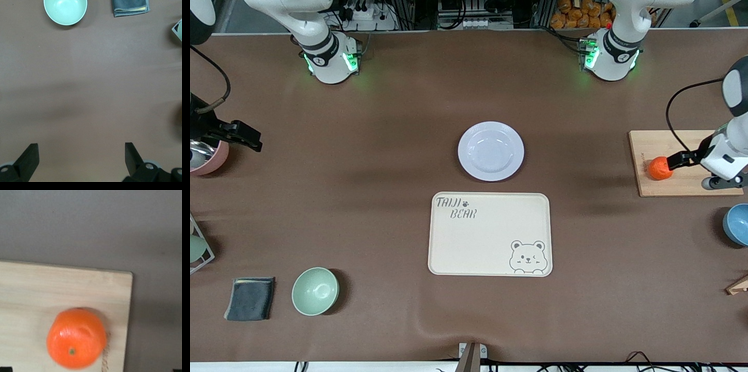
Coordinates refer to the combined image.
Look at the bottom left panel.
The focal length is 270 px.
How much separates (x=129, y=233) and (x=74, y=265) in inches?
3.35

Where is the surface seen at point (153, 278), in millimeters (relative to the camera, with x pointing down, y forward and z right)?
(-4, 351, 83)

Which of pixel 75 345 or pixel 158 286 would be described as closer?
pixel 75 345

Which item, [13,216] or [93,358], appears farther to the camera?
[13,216]

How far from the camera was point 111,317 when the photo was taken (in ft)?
1.19

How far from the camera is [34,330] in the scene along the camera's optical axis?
0.38m

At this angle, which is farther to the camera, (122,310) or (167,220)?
(122,310)

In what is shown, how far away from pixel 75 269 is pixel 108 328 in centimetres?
9.2

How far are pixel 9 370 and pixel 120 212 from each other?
245mm

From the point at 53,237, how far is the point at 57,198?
49 millimetres

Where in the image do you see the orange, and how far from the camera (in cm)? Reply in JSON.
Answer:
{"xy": [76, 337], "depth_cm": 31.4}

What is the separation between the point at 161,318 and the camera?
36.4 centimetres

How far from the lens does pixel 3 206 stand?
35.5cm

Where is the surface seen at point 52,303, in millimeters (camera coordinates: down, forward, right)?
(31, 369, -52)

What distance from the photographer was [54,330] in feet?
1.05

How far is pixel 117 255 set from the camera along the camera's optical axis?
350mm

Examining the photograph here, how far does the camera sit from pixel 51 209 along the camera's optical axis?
13.68 inches

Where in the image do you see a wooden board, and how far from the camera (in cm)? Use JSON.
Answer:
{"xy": [3, 320], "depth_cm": 38.5}

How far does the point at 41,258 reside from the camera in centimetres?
36.7
